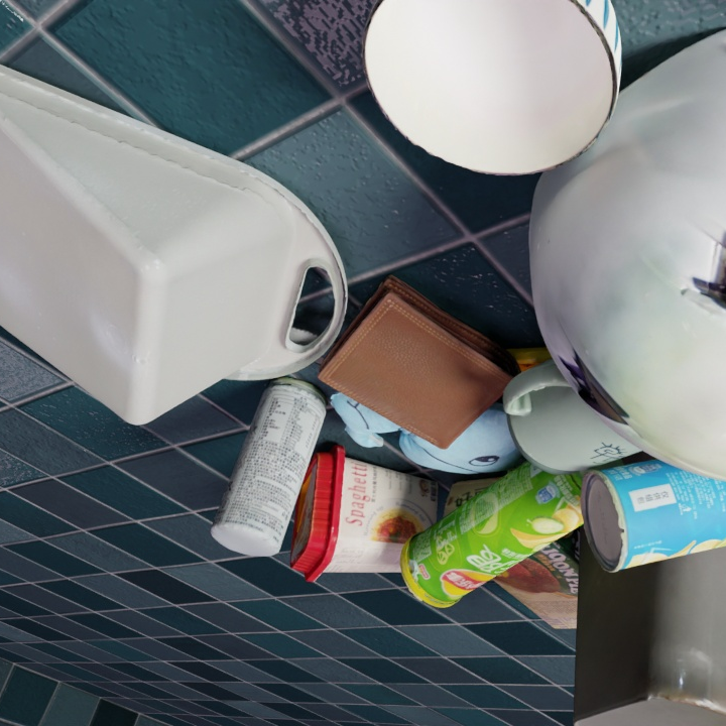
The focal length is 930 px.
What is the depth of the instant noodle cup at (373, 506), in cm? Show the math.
Opposite edges: (294, 514), (437, 513)
Actual size parallel to the image plane ~ 13.9 cm
Size in the image = sqrt((437 - 294)**2 + (514 - 513)**2) = 143 px
Depth = focal length * actual size / size in the image = 930 * 13.9 / 143 = 90.4 cm
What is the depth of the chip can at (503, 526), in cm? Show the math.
Opposite edges: (404, 583), (582, 476)
Actual size parallel to the image plane ~ 17.4 cm
Size in the image = sqrt((582 - 404)**2 + (583 - 476)**2) = 208 px
Depth = focal length * actual size / size in the image = 930 * 17.4 / 208 = 77.8 cm
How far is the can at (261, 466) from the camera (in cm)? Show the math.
Opposite edges: (303, 380), (239, 553)
Actual size parallel to the image plane ~ 15.6 cm
Size in the image = sqrt((303 - 239)**2 + (553 - 380)**2) = 184 px
Depth = focal length * actual size / size in the image = 930 * 15.6 / 184 = 78.8 cm
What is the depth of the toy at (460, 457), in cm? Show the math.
Opposite edges: (345, 430), (515, 442)
Actual size parallel to the image plane ~ 14.2 cm
Size in the image = sqrt((515 - 345)**2 + (442 - 430)**2) = 170 px
Depth = focal length * actual size / size in the image = 930 * 14.2 / 170 = 77.7 cm
